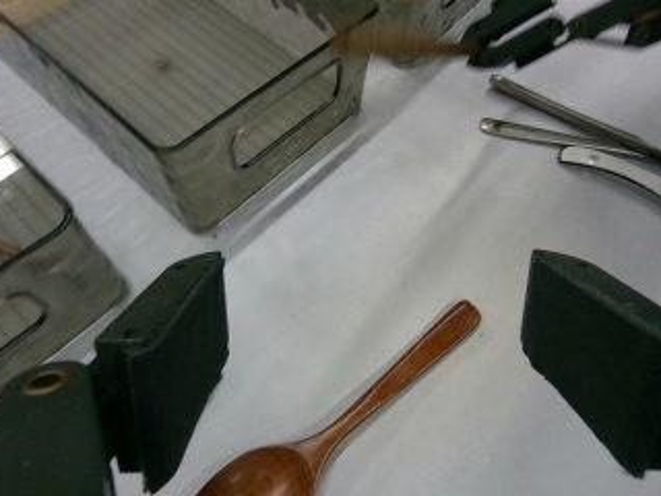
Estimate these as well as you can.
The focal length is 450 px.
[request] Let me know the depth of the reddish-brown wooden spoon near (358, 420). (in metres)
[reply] 0.212 metres
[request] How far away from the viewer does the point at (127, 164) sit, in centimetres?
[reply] 26.2 centimetres
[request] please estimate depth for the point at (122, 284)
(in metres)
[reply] 0.239 metres
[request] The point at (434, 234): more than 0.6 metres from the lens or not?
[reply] no
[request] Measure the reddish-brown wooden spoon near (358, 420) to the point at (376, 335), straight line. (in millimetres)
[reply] 47 millimetres
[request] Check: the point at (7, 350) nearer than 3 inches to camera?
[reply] no
